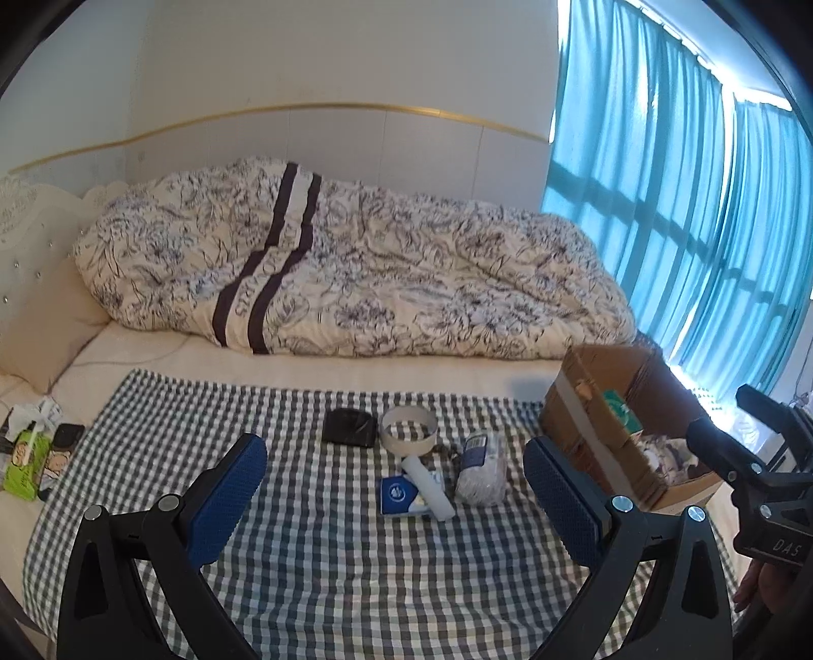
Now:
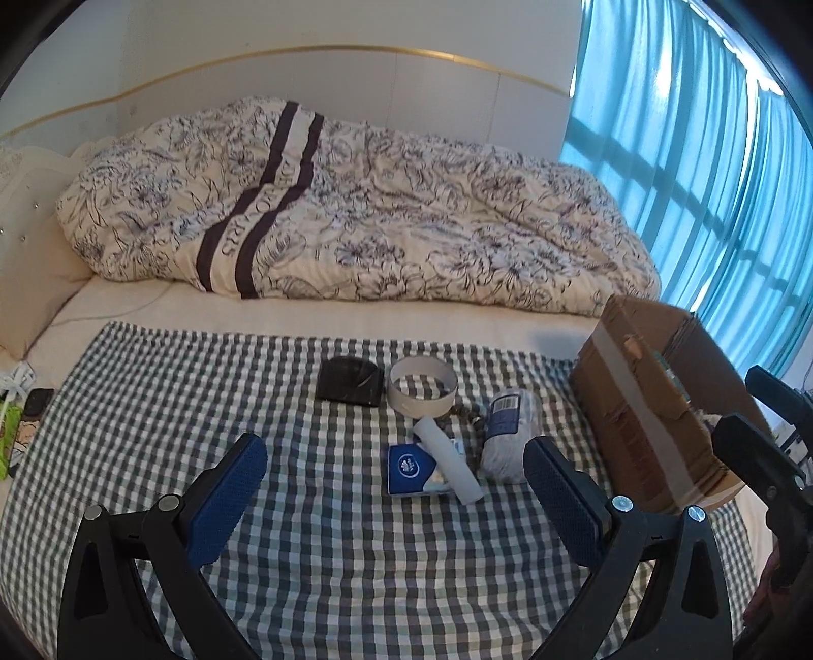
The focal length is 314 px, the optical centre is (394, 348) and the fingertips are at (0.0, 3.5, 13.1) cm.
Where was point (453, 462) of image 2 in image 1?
[432, 489]
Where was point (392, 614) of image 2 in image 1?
[385, 607]
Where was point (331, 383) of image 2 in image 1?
[334, 428]
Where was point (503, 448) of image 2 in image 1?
[474, 478]
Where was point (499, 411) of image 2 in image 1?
[470, 449]
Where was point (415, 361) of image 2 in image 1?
[403, 409]
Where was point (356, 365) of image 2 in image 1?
[355, 414]
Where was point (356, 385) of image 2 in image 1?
[355, 430]
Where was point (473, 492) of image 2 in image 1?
[448, 512]
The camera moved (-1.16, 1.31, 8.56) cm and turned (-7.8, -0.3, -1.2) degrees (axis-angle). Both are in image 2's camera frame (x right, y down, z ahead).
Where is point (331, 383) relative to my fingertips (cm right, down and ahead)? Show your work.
Match in image 1: (334, 428)
Lens distortion: small
With the camera's turn undone = (334, 428) rotated by (7.8, 0.3, 1.2) degrees = (336, 382)
Parallax in x = 336 - 331 = 5 px, too small to triangulate
Depth by eye: about 34.4 cm
Right of the camera = (x - centre x) * depth / focal length = (331 - 394) * 34.4 / 314 = -6.9 cm
Down from the camera = (y - centre y) * depth / focal length = (383 - 348) * 34.4 / 314 = 3.8 cm
From the fingertips = (right, down, depth) - fingertips = (-6.9, 3.8, 34.4) - (0.0, 3.5, 13.1) = (-6.9, 0.3, 21.3) cm
Between the fingers? no
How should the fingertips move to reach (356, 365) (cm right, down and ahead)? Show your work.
Match in image 1: (355, 414)
Lens distortion: small
With the camera's turn undone = (355, 414) rotated by (7.8, 0.3, 1.2) degrees = (356, 370)
Parallax in y = 370 - 365 = 5 px, too small to triangulate
Depth by eye: about 34.6 cm
Right of the camera = (x - centre x) * depth / focal length = (356 - 394) * 34.6 / 314 = -4.2 cm
Down from the camera = (y - centre y) * depth / focal length = (365 - 348) * 34.6 / 314 = 1.9 cm
From the fingertips = (right, down, depth) - fingertips = (-4.2, 1.9, 34.6) - (0.0, 3.5, 13.1) = (-4.2, -1.6, 21.5) cm
Between the fingers? no
